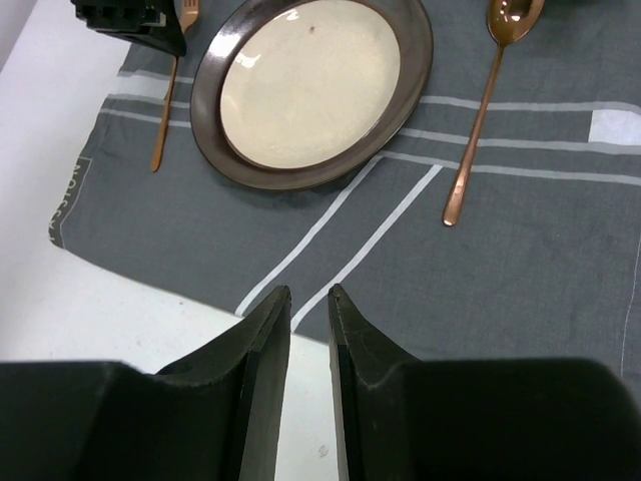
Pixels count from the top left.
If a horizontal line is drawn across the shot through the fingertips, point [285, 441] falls below it.
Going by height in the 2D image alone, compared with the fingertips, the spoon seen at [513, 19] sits higher.
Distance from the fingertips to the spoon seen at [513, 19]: 28.2 cm.
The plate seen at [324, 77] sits 26.3 cm from the gripper's fingertips.
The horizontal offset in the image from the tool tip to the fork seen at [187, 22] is 13.8 cm to the left.
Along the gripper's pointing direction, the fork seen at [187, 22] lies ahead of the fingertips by 37.4 cm.
